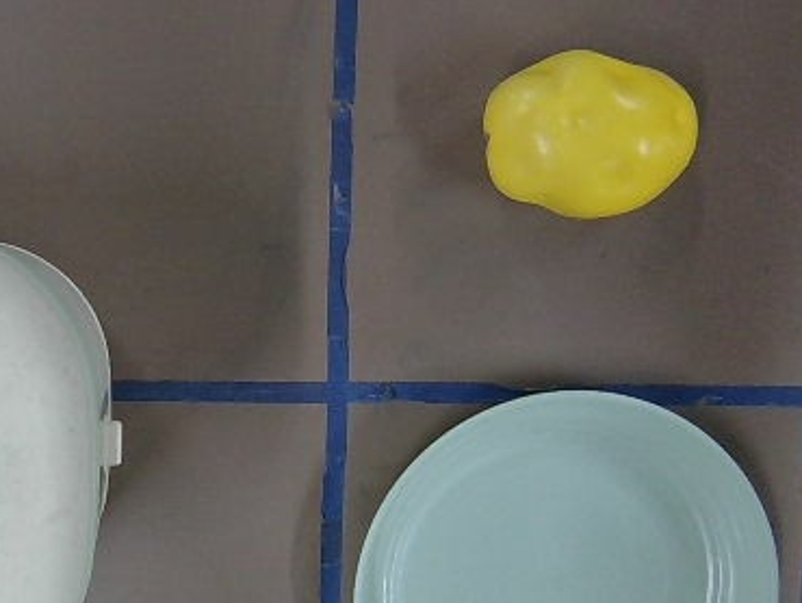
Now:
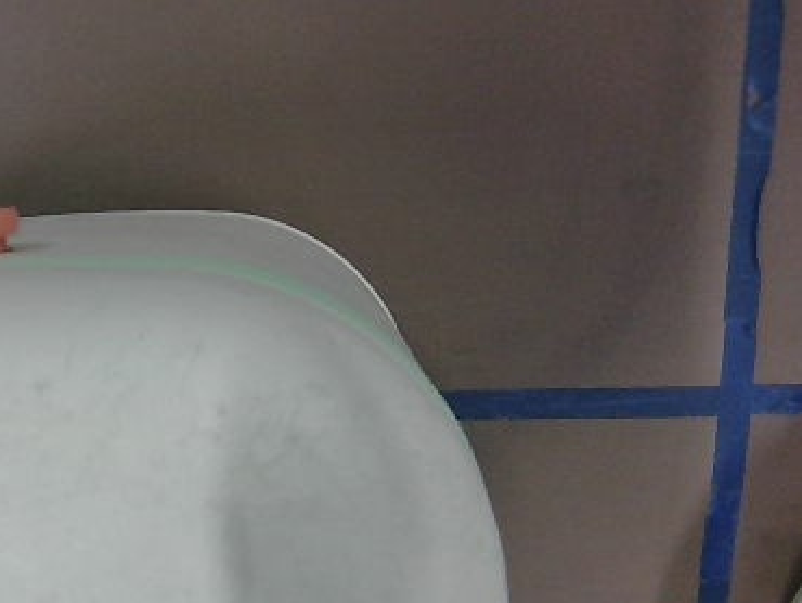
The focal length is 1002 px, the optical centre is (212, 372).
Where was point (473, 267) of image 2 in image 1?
[164, 295]
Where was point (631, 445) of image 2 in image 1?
[271, 422]
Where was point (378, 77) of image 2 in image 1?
[103, 166]
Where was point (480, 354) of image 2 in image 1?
[169, 354]
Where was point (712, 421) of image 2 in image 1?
[323, 407]
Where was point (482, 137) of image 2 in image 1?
[169, 209]
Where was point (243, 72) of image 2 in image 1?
[15, 156]
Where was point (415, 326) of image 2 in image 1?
[126, 333]
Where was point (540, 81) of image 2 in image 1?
[206, 175]
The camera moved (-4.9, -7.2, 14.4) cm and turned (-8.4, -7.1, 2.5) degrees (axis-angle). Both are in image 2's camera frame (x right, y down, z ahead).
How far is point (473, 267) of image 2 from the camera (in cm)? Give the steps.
In image 1: (164, 295)
Lens distortion: small
With the camera's turn undone = (164, 295) rotated by (8.4, 7.1, -2.5) degrees = (282, 144)
Disparity in x = 282 - 473 = -191 px
Pixels from centre = 282 - 212 = 70 px
Depth = (focal length * move right - pixels from centre * move ahead) / disparity = (1002 * (-4.9) - 70 * 14.4) / (-191) = (-4909.8 - 1008) / (-191) = -5917.8 / (-191) = 31.0 cm
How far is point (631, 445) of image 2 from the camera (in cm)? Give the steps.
In image 1: (271, 422)
Lens distortion: small
With the camera's turn undone = (271, 422) rotated by (8.4, 7.1, -2.5) degrees = (397, 269)
Disparity in x = 397 - 631 = -234 px
Pixels from centre = 397 - 212 = 185 px
Depth = (focal length * move right - pixels from centre * move ahead) / disparity = (1002 * (-4.9) - 185 * 14.4) / (-234) = (-4909.8 - 2664) / (-234) = -7573.8 / (-234) = 32.4 cm
